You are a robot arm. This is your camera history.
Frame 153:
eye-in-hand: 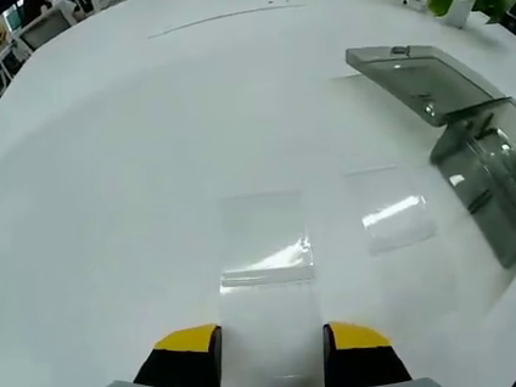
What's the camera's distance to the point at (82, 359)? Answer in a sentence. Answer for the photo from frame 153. Along the camera's viewing axis, the point at (82, 359) is 10.7cm out.
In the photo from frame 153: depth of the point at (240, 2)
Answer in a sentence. The photo places the point at (240, 2) at a depth of 40.9cm.
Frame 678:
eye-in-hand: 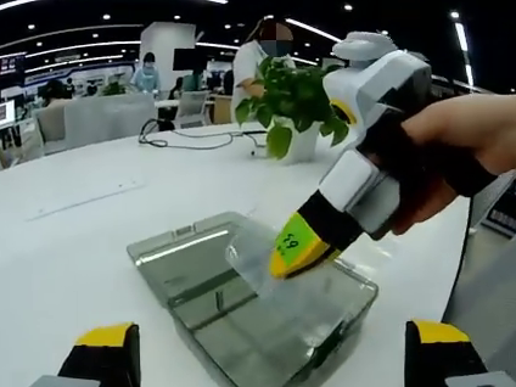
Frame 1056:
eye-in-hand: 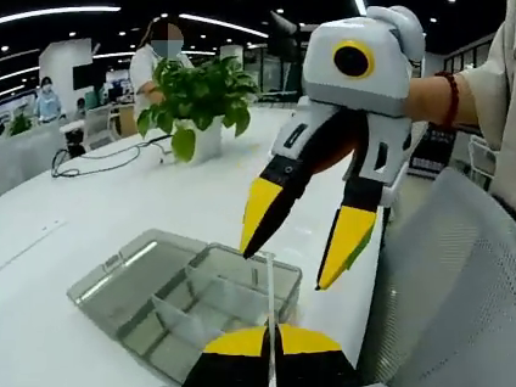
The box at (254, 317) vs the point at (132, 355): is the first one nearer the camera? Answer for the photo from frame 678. No.
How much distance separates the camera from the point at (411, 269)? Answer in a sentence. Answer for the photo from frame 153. The camera sees the point at (411, 269) at a depth of 12.8cm.
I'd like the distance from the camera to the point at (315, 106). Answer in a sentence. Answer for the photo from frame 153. The point at (315, 106) appears at a camera distance of 20.6cm.
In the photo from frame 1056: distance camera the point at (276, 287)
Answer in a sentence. The point at (276, 287) lies at roughly 26.7cm from the camera.
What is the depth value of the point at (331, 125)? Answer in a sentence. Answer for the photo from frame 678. The camera depth at the point at (331, 125) is 68.3cm.
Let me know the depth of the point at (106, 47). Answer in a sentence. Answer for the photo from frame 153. The range from the camera to the point at (106, 47) is 35.1cm.
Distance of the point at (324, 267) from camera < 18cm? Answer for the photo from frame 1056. Yes.
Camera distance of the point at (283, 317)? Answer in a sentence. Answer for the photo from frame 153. The distance from the camera to the point at (283, 317) is 12.1cm.
